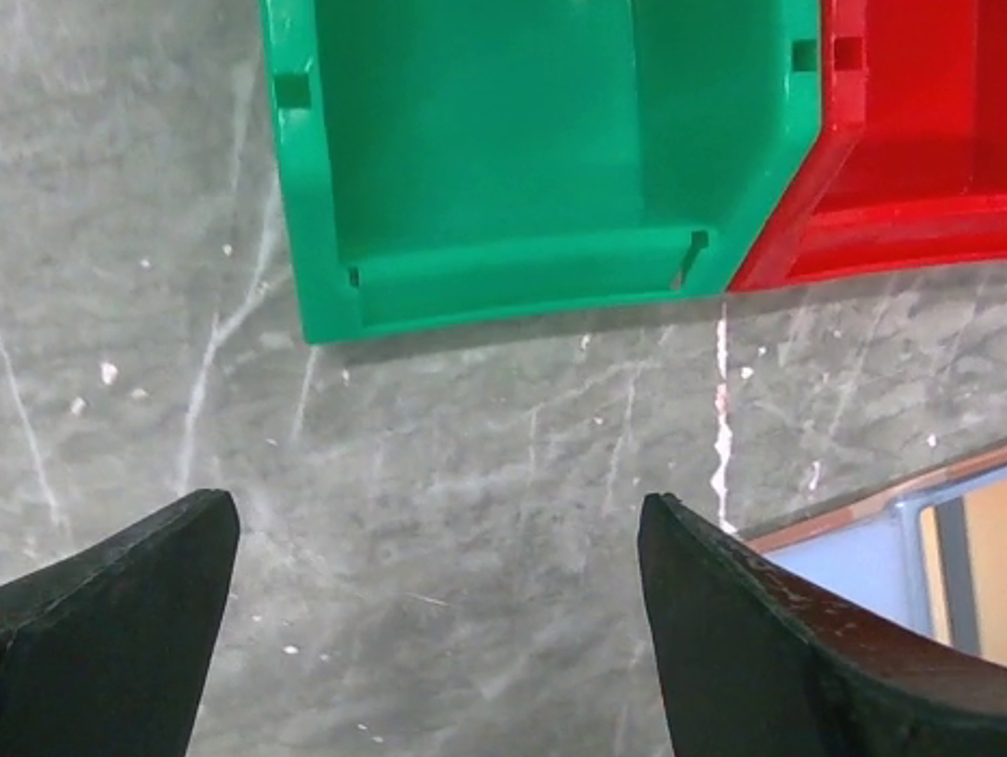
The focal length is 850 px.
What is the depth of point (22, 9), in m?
0.220
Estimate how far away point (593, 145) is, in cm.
25.7
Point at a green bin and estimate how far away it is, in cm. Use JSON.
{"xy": [530, 122], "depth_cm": 25.2}
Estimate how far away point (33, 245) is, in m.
0.231
